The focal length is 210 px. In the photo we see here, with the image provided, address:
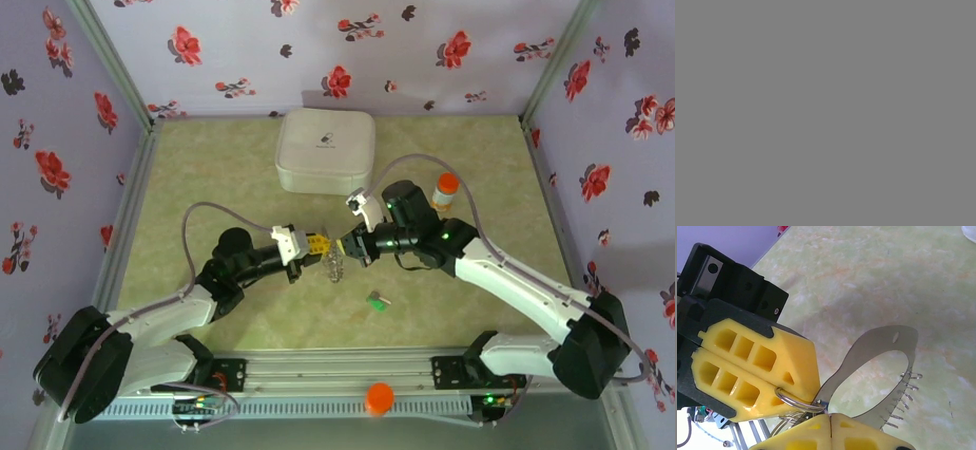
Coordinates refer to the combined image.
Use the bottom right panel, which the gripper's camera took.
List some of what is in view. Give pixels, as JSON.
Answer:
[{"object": "small wire ring", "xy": [793, 399]}, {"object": "keyring", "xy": [880, 339]}]

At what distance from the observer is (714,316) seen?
107mm

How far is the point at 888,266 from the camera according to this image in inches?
14.28

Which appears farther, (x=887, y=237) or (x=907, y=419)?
(x=887, y=237)

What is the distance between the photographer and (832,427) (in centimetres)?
7.7

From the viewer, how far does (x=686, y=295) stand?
116 mm

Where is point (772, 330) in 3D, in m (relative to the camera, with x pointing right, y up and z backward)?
(-0.026, 0.004, -0.100)

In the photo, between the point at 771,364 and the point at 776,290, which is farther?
the point at 776,290

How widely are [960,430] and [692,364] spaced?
0.861ft

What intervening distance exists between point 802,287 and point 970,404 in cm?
34.9

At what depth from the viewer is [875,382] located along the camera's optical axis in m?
0.294

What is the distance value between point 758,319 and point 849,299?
11.28 inches

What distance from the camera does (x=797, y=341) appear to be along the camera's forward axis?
110 millimetres

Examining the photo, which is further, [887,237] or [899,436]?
[887,237]

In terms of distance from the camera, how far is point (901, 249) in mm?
364

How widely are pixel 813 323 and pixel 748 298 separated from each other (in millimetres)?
245

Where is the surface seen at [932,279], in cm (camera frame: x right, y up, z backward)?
(15.8, 8.8, -31.6)

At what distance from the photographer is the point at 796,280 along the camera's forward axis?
1.517ft
